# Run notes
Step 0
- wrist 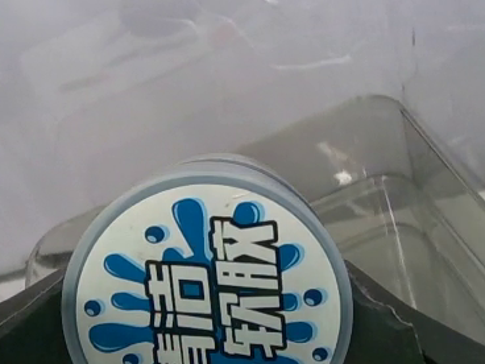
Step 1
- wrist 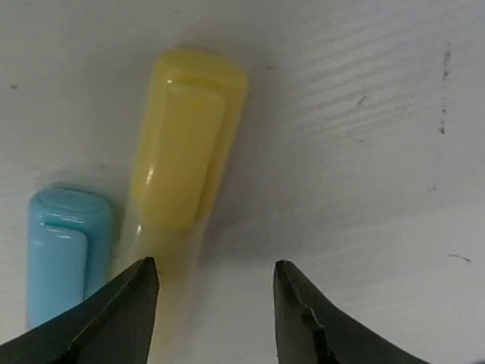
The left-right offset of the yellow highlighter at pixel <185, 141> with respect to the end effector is 7 millimetres to the left.
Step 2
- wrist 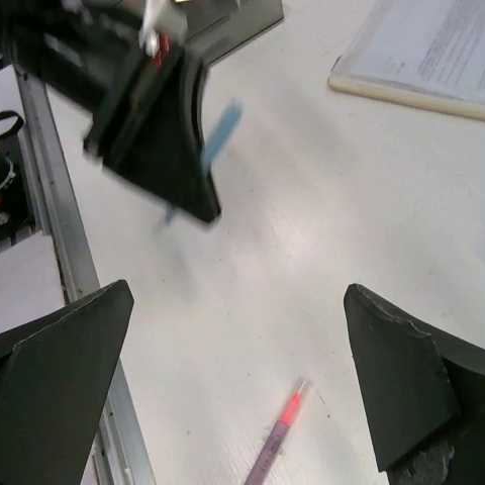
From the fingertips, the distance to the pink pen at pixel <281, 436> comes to 216 millimetres.
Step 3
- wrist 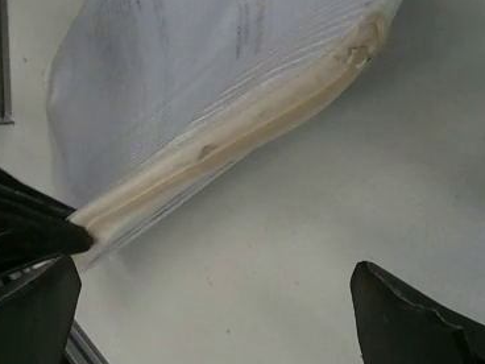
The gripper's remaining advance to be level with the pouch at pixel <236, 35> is 163 millimetres.
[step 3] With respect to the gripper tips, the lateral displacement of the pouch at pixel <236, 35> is 5 millimetres to the right.
